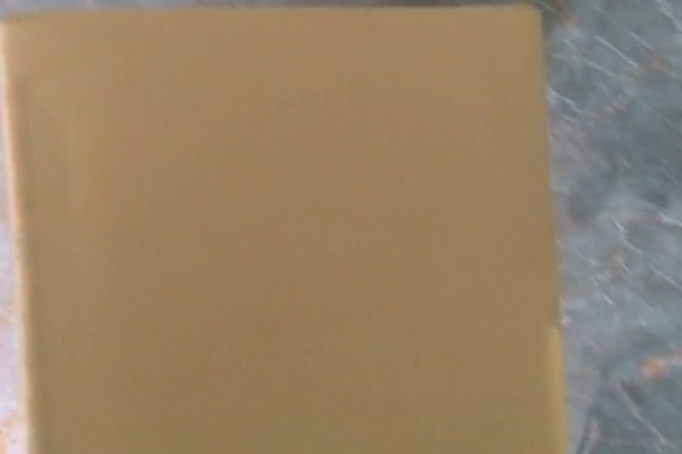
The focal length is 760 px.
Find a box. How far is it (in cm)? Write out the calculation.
Location: (283, 338)
Edges: (26, 383), (559, 355)
Size in pixels = √((559 - 26)² + (383 - 355)²) = 534 px
Actual size ≈ 4.2 cm
Depth = focal length · actual size / size in pixels = 760 · 4.2 / 534 = 6.0 cm
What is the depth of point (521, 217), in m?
0.062
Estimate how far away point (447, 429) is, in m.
0.061
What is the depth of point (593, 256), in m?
0.198
